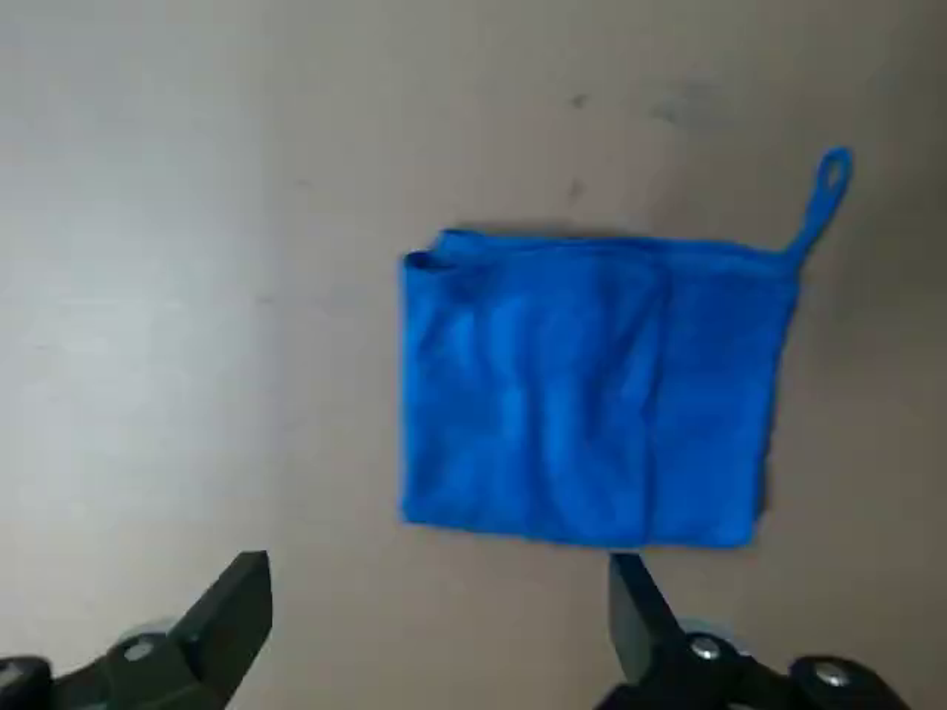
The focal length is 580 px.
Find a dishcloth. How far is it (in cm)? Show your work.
Position in the image: (591, 392)
Opposite edges: (401, 348), (782, 348)
Apparent size = 782 - 401 = 381 px
Physical size ≈ 16.9 cm
Depth = focal length * physical size / apparent size = 580 * 16.9 / 381 = 25.7 cm
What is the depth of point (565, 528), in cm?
27.3
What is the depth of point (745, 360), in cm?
25.4
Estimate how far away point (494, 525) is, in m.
0.28
